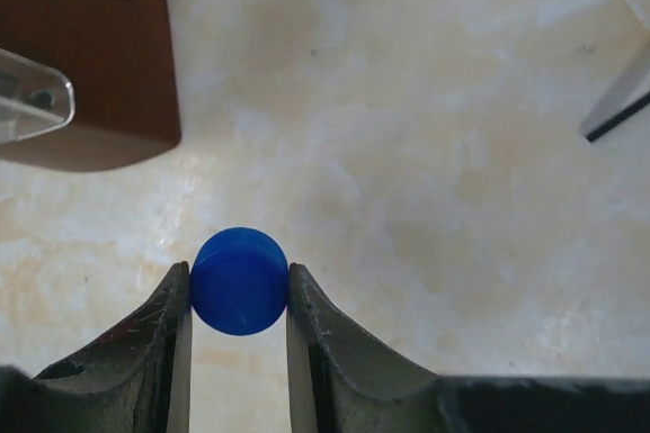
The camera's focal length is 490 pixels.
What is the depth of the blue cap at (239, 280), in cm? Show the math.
Physical span: about 3.0 cm
Edge pixels: (239, 227), (239, 334)
Span in pixels = 334 - 227 = 107 px
Distance from the camera = focal length * physical span / span in pixels = 490 * 3.0 / 107 = 13.7 cm
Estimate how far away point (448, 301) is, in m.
0.197
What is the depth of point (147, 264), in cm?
24.6
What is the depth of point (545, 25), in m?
0.180
